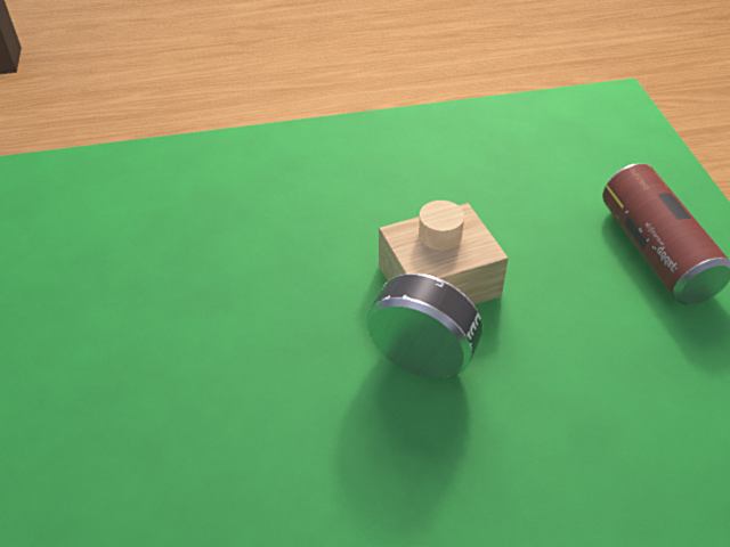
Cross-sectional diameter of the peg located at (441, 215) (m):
0.037 metres
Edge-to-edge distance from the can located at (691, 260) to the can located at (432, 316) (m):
0.175 metres
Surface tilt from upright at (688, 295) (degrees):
1°
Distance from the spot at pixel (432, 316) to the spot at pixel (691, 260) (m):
0.233 metres
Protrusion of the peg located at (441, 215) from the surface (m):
0.022 metres
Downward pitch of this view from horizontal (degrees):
47°
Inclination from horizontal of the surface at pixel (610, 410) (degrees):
0°
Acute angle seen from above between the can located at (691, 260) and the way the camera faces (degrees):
15°
